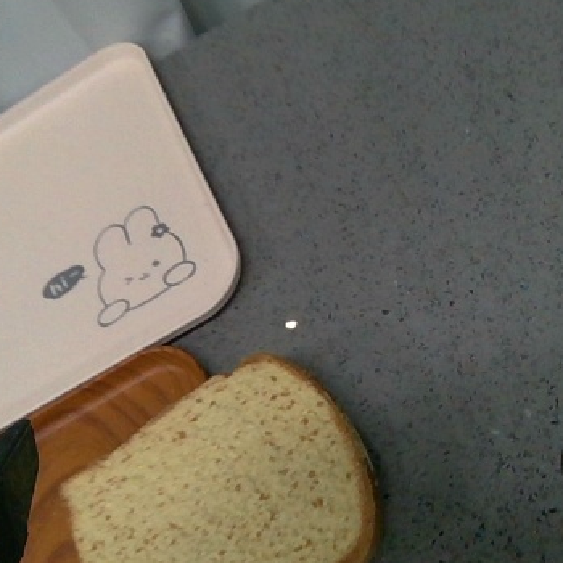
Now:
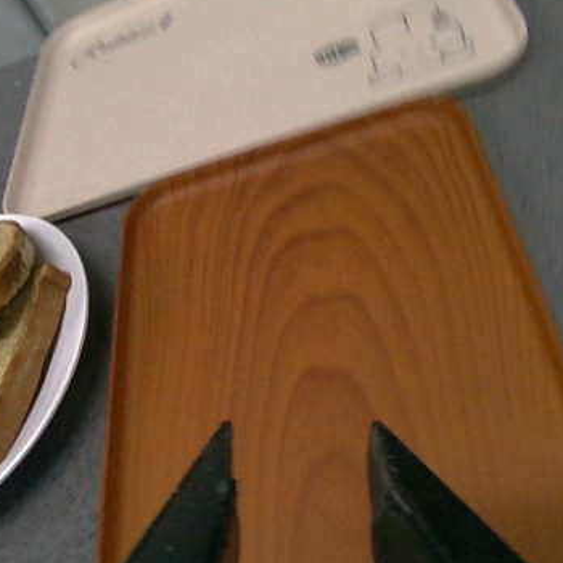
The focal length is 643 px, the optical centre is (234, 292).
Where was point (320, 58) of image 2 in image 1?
[49, 293]
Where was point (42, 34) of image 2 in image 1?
out of view
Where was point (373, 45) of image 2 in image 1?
[99, 272]
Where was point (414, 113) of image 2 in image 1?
[145, 370]
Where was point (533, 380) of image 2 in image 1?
out of view
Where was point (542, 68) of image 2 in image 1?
[264, 291]
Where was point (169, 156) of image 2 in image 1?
out of view
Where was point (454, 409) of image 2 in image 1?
out of view
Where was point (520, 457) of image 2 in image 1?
out of view
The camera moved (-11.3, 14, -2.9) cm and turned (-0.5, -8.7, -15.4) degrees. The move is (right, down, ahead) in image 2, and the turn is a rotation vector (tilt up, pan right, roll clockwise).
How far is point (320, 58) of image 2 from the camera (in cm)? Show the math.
Same point in image 1: (49, 293)
Lens distortion: small
With the camera's turn undone = (49, 293) rotated by (0.5, 8.7, 15.4) degrees = (157, 253)
Disparity in y = 253 - 58 = 195 px
Pixels from centre = 253 - 292 = -39 px
Depth = (focal length · move down - pixels from centre · move ahead) / disparity = (643 · 14 - (-39) · (-2.9)) / 195 = (9002 - 113.1) / 195 = 8888.9 / 195 = 45.6 cm
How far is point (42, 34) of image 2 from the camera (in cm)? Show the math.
Same point in image 1: out of view, so can't triangulate
Estimated depth ≈ 62.5 cm
